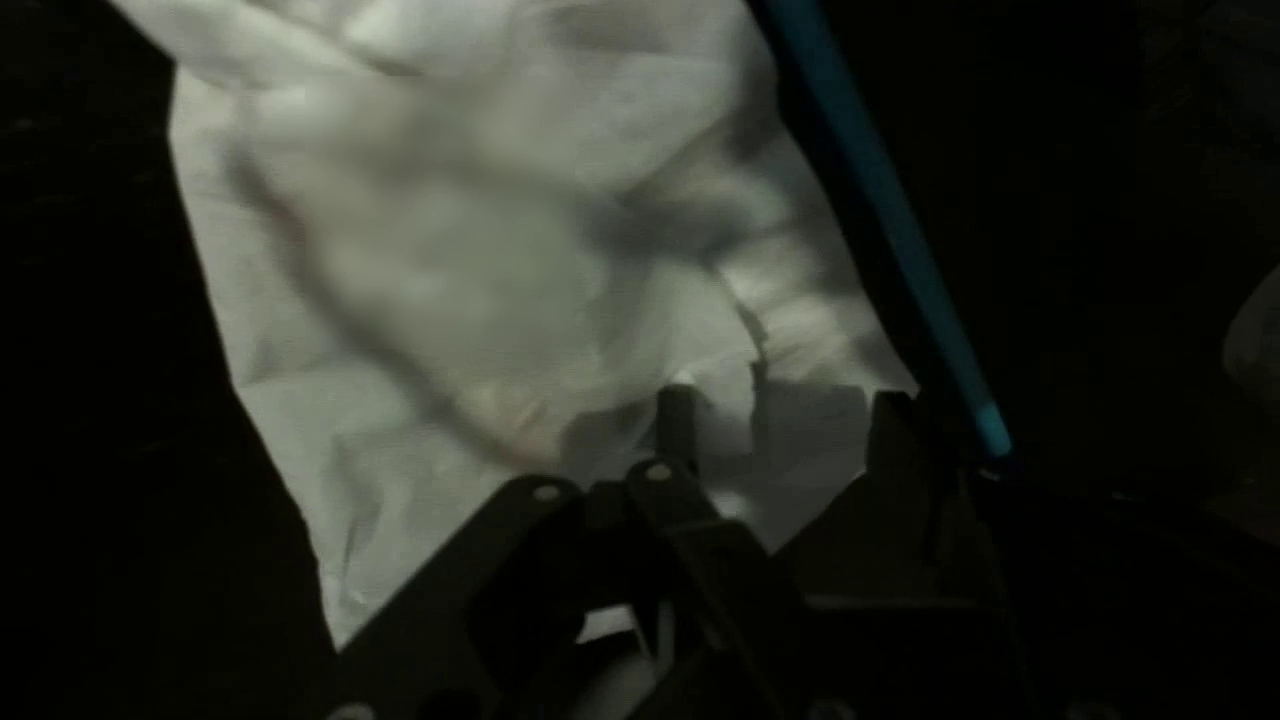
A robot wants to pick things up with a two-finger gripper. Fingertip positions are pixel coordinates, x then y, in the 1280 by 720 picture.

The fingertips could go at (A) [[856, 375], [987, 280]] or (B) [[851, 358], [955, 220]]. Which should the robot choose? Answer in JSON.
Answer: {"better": "A", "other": "slips"}

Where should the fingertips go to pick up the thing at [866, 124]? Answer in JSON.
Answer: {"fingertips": [[826, 339], [977, 245]]}

